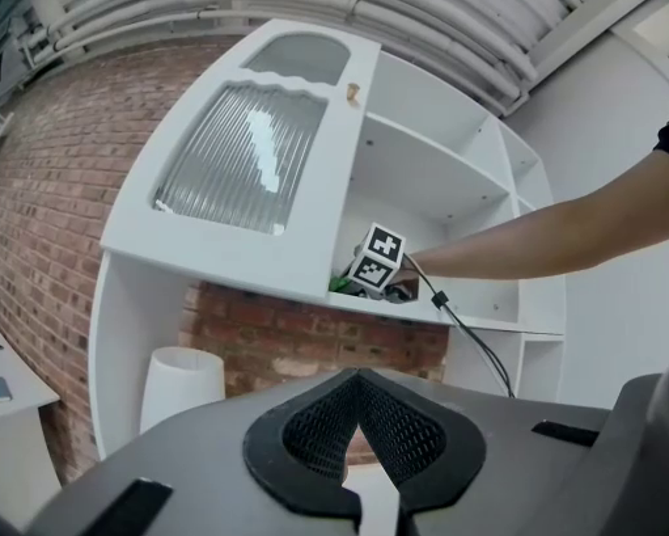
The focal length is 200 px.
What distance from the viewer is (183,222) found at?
19.9cm

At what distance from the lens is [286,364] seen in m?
0.493

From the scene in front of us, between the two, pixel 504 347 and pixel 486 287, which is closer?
pixel 504 347

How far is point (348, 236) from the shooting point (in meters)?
0.513

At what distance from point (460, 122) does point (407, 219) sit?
0.389 m

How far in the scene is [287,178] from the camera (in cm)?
23.7

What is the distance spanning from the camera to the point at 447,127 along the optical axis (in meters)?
0.523

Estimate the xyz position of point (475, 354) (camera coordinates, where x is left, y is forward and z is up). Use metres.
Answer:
(-0.347, 0.396, -0.216)

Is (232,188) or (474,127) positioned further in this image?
(474,127)

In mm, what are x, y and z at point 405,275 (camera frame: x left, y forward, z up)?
(-128, 344, -14)

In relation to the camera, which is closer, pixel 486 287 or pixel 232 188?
pixel 232 188

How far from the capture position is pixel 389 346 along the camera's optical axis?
552 mm

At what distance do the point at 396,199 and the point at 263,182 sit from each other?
402 mm

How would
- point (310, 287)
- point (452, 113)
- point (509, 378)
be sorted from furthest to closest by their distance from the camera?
1. point (452, 113)
2. point (509, 378)
3. point (310, 287)

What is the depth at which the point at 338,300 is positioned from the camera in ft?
0.770

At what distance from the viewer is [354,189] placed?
51.9 centimetres

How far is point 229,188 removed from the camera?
22.3cm

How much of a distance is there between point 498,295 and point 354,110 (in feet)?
1.568

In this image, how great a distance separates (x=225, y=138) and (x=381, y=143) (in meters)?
0.281

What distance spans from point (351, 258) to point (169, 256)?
390 mm

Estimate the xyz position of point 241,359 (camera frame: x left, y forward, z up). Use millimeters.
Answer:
(248, 473, -240)

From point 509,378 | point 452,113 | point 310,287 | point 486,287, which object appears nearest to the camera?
point 310,287

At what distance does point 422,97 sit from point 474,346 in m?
0.726
